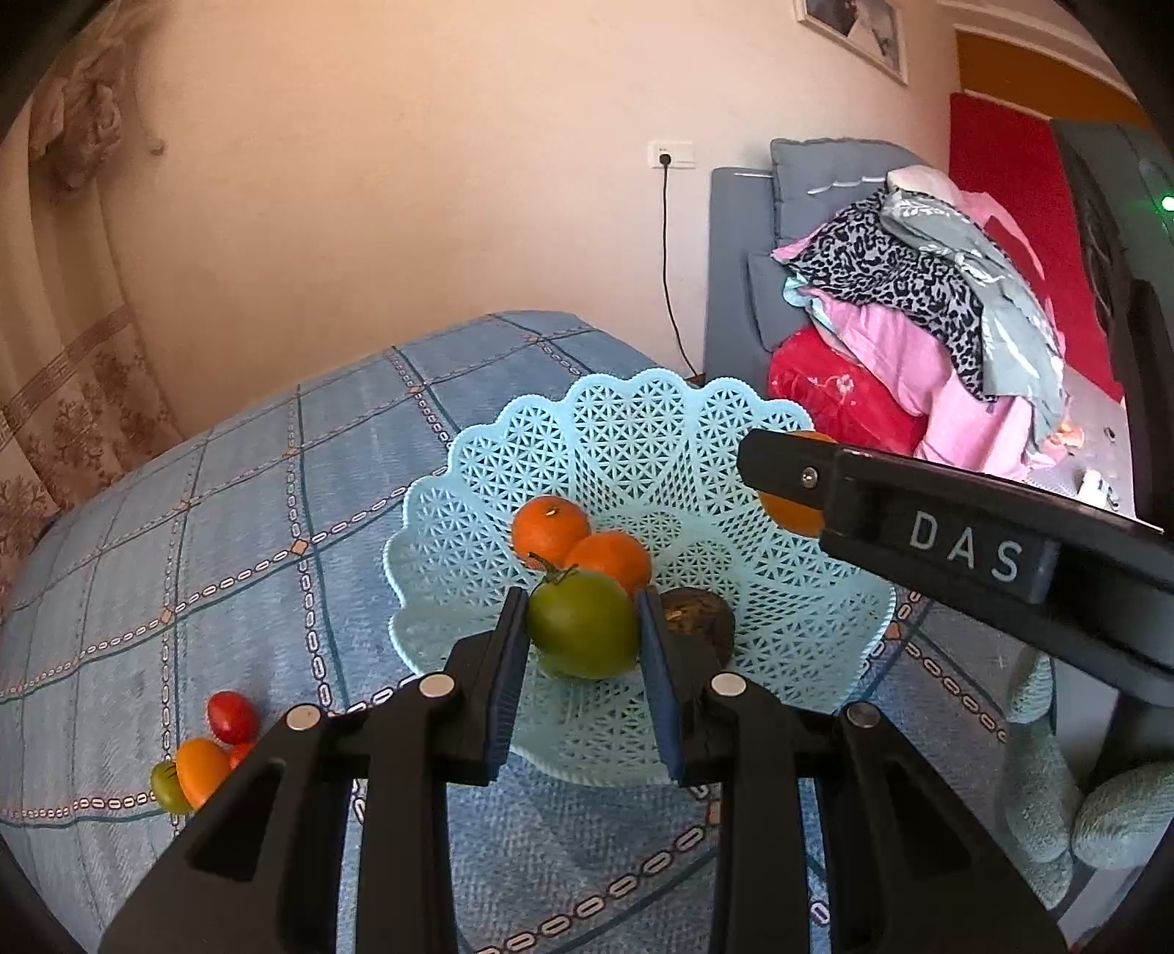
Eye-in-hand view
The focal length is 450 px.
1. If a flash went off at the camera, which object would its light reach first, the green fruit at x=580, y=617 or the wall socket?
the green fruit
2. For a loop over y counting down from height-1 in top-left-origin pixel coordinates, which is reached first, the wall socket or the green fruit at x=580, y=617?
the green fruit
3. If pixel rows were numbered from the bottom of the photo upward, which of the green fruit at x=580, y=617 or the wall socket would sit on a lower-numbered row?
the green fruit
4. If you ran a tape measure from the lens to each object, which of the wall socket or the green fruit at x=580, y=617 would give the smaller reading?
the green fruit
